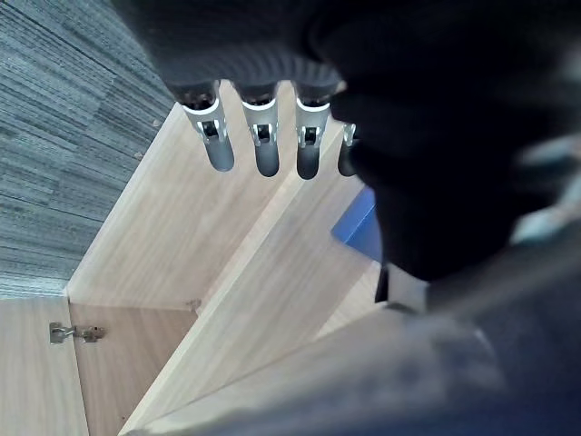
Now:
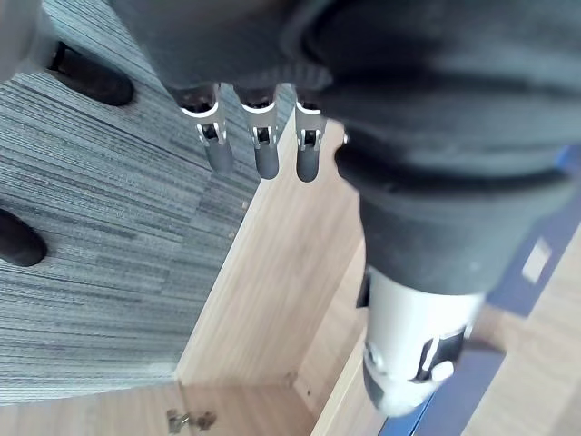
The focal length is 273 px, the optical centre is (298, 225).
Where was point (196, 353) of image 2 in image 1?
[89, 272]
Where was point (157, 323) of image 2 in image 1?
[42, 237]
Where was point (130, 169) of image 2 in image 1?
[9, 51]
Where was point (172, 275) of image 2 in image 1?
[63, 187]
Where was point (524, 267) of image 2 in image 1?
hidden
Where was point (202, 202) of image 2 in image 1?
[103, 109]
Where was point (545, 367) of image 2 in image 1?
hidden
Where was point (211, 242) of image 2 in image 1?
[112, 157]
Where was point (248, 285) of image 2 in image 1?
[153, 211]
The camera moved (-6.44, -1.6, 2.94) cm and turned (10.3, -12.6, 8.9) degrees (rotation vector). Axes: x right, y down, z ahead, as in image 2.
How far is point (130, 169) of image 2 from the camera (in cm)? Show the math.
In image 1: (9, 51)
Lens distortion: too large to triangulate
Estimated depth ≈ 53.8 cm
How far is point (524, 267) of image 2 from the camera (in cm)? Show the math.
In image 1: hidden, so can't triangulate
Estimated depth ≈ 39.1 cm
